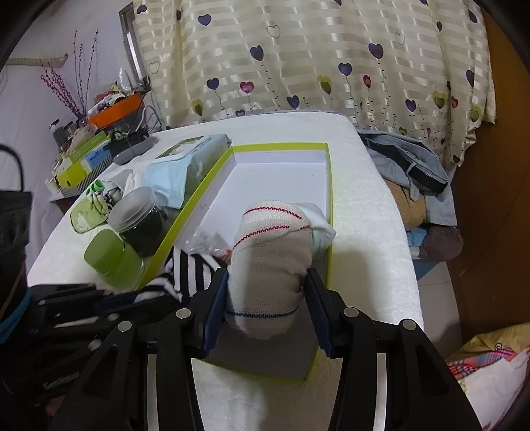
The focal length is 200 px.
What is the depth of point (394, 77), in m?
0.475
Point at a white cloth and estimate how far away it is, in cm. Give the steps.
Pixel: (271, 253)
Opposite edges: (231, 261), (304, 278)
Span in pixels = √((304 - 231)² + (278 - 261)²) = 75 px
Physical span ≈ 4.1 cm
Depth = focal length · physical span / span in pixels = 200 · 4.1 / 75 = 10.9 cm
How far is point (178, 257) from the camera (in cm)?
13.7
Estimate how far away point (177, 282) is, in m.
0.126
